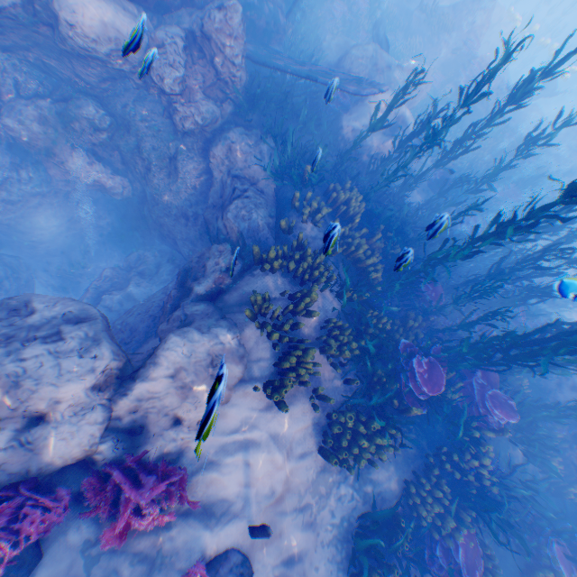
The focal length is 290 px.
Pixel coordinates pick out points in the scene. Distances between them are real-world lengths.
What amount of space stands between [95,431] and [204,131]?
8.88m

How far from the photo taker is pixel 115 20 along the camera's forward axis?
7.62 m

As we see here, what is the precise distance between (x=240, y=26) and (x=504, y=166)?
31.2ft

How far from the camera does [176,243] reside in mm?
11719

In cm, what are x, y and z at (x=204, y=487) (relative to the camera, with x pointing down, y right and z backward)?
(364, -154, -529)

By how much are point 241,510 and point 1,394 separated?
14.9ft

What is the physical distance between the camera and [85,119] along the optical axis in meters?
9.06

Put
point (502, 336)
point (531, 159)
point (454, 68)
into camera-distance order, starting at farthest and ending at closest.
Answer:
point (454, 68) > point (531, 159) > point (502, 336)

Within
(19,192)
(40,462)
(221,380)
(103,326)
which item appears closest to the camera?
(221,380)

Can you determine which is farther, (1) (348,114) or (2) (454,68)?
(2) (454,68)

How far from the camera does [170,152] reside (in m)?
9.76

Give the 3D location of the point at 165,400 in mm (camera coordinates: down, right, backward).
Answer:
(2076, -2276, -5336)

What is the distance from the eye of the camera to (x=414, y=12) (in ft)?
61.4

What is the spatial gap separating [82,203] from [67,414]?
10.8 metres

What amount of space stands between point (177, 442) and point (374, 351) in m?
5.23

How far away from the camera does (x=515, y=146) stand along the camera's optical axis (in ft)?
57.1

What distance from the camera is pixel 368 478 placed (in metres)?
7.04

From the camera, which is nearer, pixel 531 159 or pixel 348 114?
pixel 348 114

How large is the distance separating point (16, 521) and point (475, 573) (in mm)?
8879

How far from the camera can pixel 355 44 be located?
12.8 metres

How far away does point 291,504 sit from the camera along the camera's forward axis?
601 centimetres

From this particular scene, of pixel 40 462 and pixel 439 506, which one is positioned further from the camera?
pixel 439 506

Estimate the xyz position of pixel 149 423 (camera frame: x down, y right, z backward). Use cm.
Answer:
(245, -253, -524)
